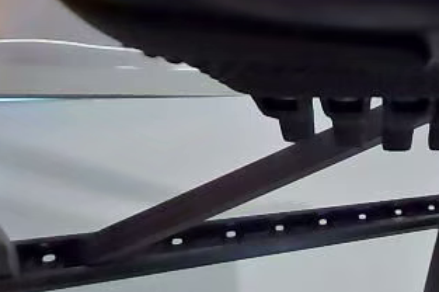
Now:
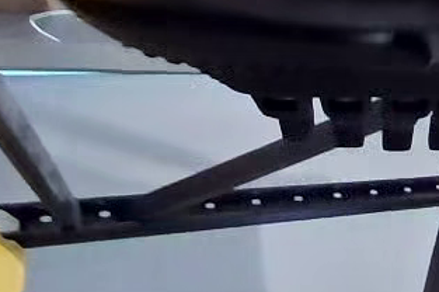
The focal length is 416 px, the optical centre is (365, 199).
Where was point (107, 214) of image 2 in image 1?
[51, 257]
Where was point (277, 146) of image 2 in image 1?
[258, 168]
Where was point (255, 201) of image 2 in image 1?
[231, 233]
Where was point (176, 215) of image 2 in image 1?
[136, 254]
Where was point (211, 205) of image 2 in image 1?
[178, 241]
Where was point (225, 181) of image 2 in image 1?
[196, 210]
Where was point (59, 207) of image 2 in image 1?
out of view
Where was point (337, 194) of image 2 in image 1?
[322, 220]
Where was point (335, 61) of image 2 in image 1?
on the gripper
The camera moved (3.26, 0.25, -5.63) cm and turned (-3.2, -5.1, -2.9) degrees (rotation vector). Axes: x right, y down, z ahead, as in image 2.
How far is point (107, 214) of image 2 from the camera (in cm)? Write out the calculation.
Same point in image 1: (51, 257)
Lens distortion: small
Without the rotation = (51, 257) rotated by (3.2, 5.1, 2.9) degrees = (105, 217)
Shift in y = 217 − 214 = 3 px, too small to triangulate
Depth ≈ 52.0 cm
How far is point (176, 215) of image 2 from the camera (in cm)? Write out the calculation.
Same point in image 1: (136, 254)
Lens distortion: small
Without the rotation = (136, 254) rotated by (3.2, 5.1, 2.9) degrees = (181, 218)
Shift in x = 181 − 176 = 5 px, too small to triangulate
Depth ≈ 53.6 cm
